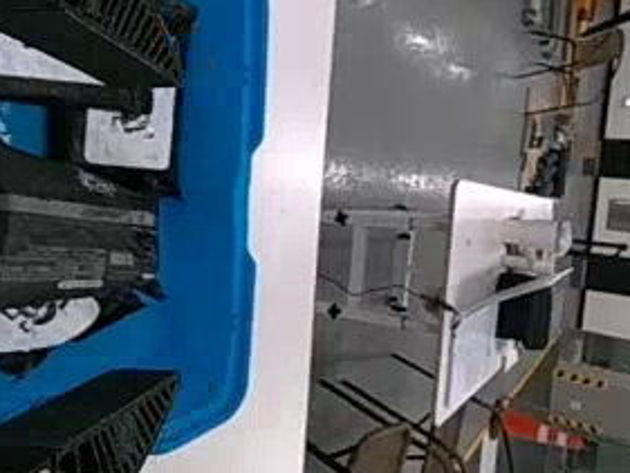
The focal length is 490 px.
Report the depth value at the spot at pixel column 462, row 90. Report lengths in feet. 9.8 ft.
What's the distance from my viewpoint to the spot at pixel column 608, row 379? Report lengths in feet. 22.8 ft.
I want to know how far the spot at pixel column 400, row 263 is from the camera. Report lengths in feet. 8.0 ft.
